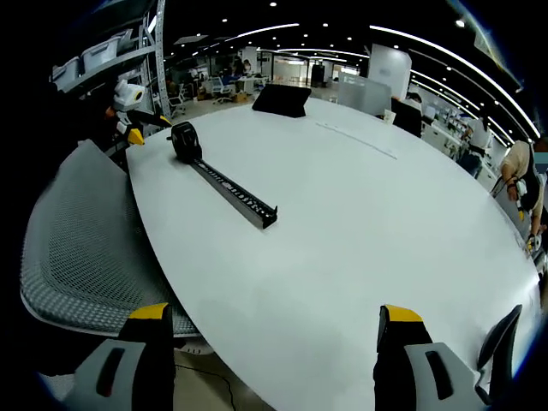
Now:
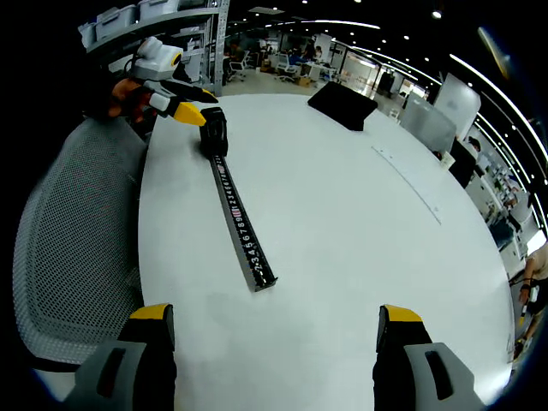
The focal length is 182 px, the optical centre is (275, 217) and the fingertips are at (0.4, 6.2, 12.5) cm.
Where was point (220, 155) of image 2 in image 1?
[197, 158]
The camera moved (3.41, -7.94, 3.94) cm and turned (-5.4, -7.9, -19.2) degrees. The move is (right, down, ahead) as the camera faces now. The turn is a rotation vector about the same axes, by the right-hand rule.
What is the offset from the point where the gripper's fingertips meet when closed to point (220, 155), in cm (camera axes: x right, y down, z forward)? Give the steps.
Match in image 1: (197, 158)
Lens distortion: too large to triangulate
Depth by eye ≈ 29.5 cm
Right of the camera ≈ -9.7 cm
Down from the camera ≈ -10.8 cm
From the fingertips = (right, down, depth) − fingertips = (-9.7, -10.8, 29.5) − (0.4, 6.2, 12.5) = (-10.1, -17.0, 17.0) cm
Between the fingers? no
